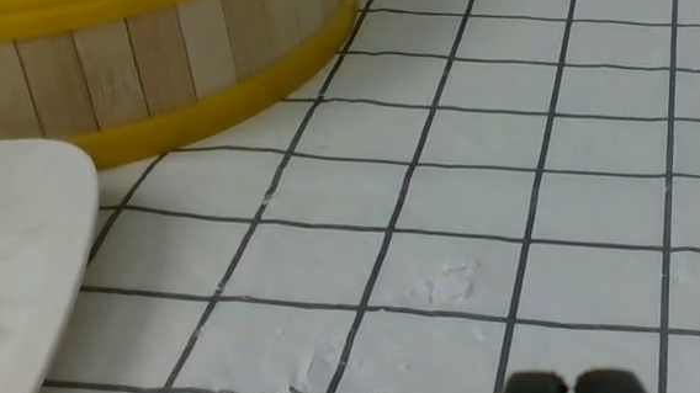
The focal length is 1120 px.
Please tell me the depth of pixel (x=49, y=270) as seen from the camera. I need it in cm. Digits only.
34.5
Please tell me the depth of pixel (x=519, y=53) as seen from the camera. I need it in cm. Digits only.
46.2
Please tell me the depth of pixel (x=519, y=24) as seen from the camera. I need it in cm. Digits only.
48.4
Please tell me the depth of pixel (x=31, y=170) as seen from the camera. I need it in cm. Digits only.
39.0
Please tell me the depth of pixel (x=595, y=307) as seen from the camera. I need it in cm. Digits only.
33.2
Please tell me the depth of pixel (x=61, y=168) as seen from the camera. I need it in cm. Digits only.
38.4
